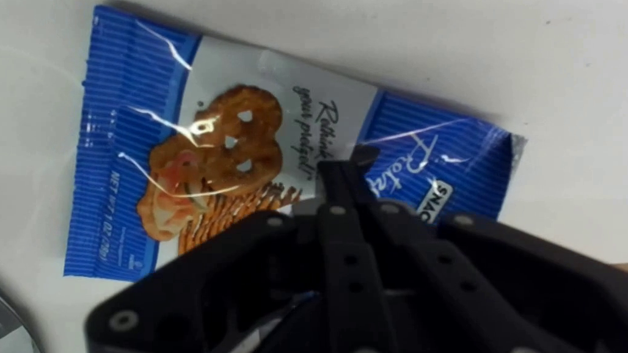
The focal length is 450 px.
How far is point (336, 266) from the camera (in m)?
0.095
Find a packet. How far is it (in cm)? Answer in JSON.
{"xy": [217, 117], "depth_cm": 17.6}
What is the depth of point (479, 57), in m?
0.181
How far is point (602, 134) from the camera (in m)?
0.202
